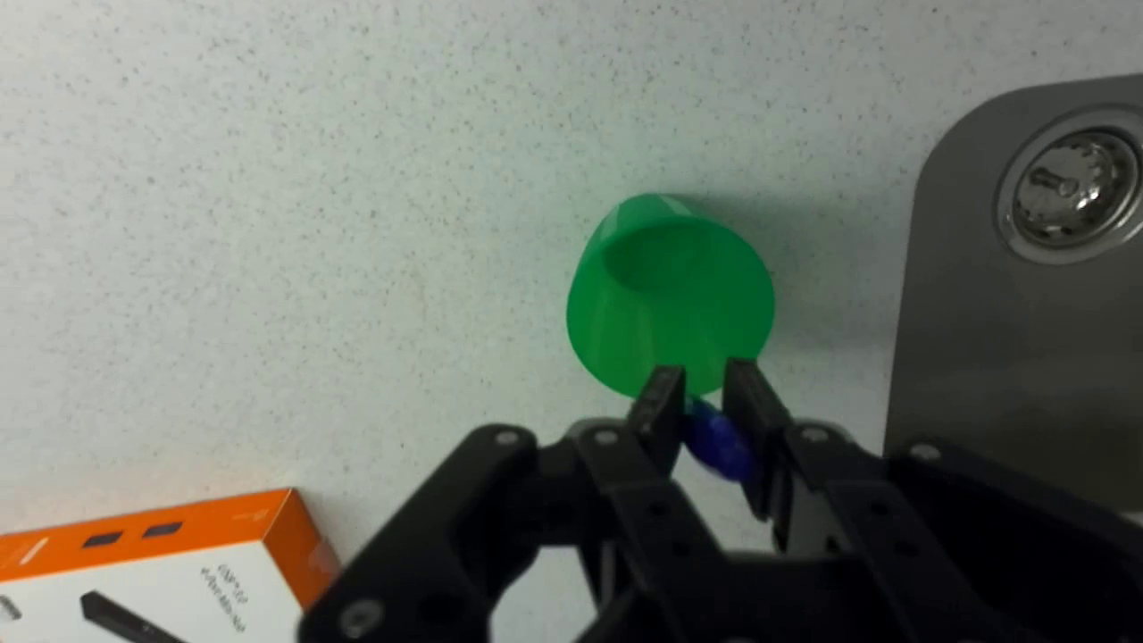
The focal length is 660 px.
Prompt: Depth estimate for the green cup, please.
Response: 31.3 cm

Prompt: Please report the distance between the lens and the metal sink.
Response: 34.1 cm

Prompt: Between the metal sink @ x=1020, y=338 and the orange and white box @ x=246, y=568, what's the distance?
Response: 42.9 cm

